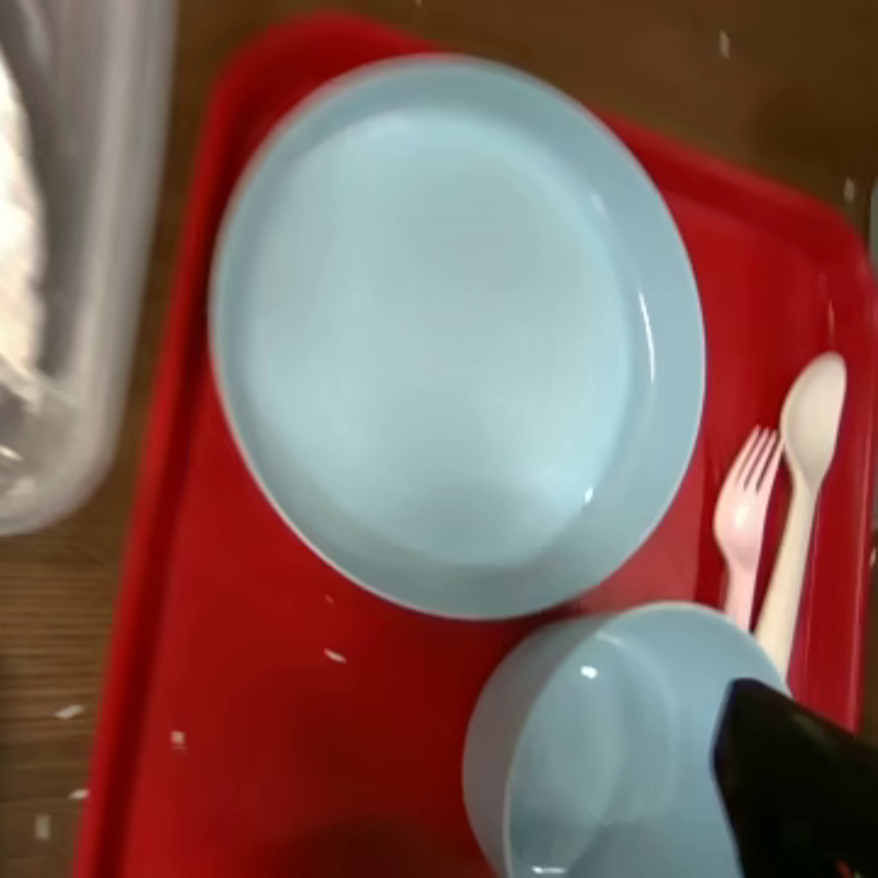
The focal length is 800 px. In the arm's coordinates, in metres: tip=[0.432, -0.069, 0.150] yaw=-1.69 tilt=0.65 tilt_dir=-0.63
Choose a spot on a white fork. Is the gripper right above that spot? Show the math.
White fork: pixel (749, 479)
Where the gripper would land: (166, 598)
Offset right in the picture ~ 0.229 m
Offset up in the picture ~ 0.042 m
Picture right, in the arm's axes = (cos(yaw), sin(yaw)) = (cos(-1.69), sin(-1.69)) = (-0.119, -0.993)
Picture up, in the arm's axes = (-sin(yaw), cos(yaw)) = (0.993, -0.119)
Move = offset right * picture right + offset up * picture up = 0.229 * (-0.119, -0.993) + 0.042 * (0.993, -0.119) = (0.014, -0.232) m
Target = tip + move = (0.432, -0.069) + (0.014, -0.232) = (0.446, -0.301) m
Distance to move = sqrt(0.014**2 + (-0.232)**2) = 0.232 m
Lined up (within 0.02 m)? 0.232 >= 0.02, so no
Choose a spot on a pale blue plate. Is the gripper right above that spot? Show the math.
Pale blue plate: pixel (457, 325)
Where the gripper would land: (166, 598)
Offset right in the picture ~ 0.097 m
Offset up in the picture ~ 0.092 m
Picture right, in the arm's axes = (cos(yaw), sin(yaw)) = (cos(-1.69), sin(-1.69)) = (-0.119, -0.993)
Picture up, in the arm's axes = (-sin(yaw), cos(yaw)) = (0.993, -0.119)
Move = offset right * picture right + offset up * picture up = 0.097 * (-0.119, -0.993) + 0.092 * (0.993, -0.119) = (0.080, -0.107) m
Target = tip + move = (0.432, -0.069) + (0.080, -0.107) = (0.512, -0.176) m
Distance to move = sqrt(0.080**2 + (-0.107)**2) = 0.134 m
Lined up (within 0.02 m)? 0.134 >= 0.02, so no
